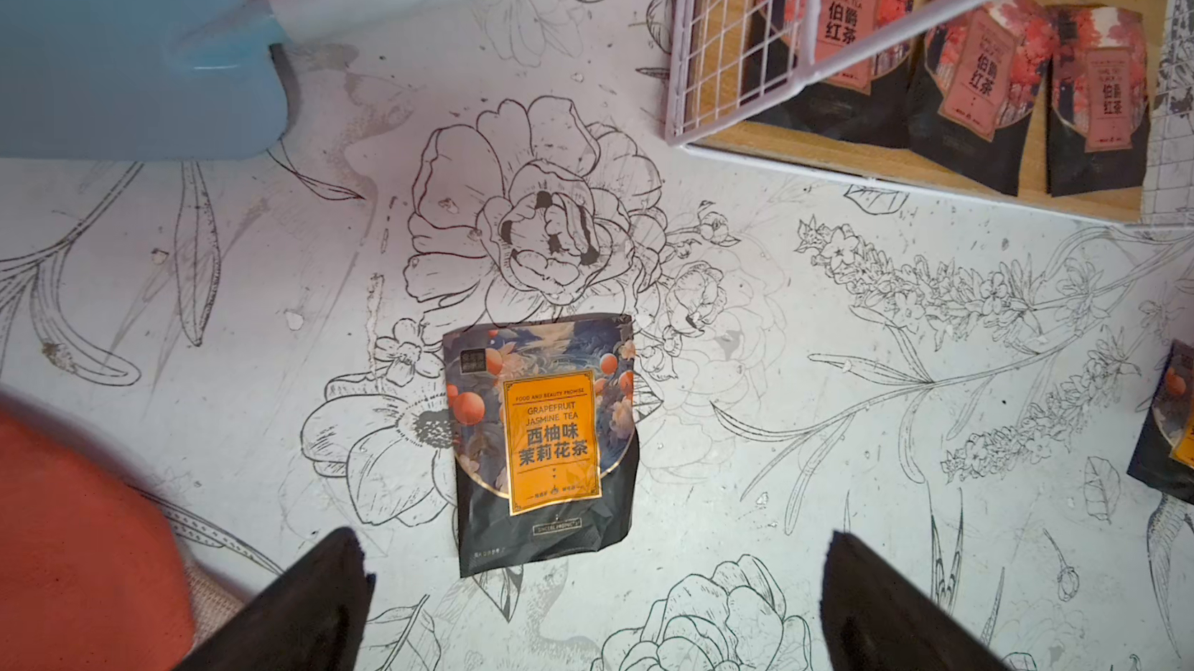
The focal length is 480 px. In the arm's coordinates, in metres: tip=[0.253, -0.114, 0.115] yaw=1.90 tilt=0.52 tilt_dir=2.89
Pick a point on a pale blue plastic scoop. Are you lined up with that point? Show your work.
Pale blue plastic scoop: pixel (101, 41)
Where the gripper would land: (521, 415)
Error right in the image ≈ -0.127 m
Error up in the image ≈ 0.120 m
Image right, in the arm's axes = (cos(yaw), sin(yaw)) = (cos(1.90), sin(1.90)) = (-0.323, 0.946)
Image up, in the arm's axes = (-sin(yaw), cos(yaw)) = (-0.946, -0.323)
Move = error right × image right + error up × image up = -0.127 × (-0.323, 0.946) + 0.120 × (-0.946, -0.323) = (-0.072, -0.159) m
New position = tip + move = (0.253, -0.114) + (-0.072, -0.159) = (0.181, -0.273) m
Length of the move = √((-0.072)² + (-0.159)²) = 0.175 m
Lined up (within 0.02 m)? 0.175 ≥ 0.02, so no
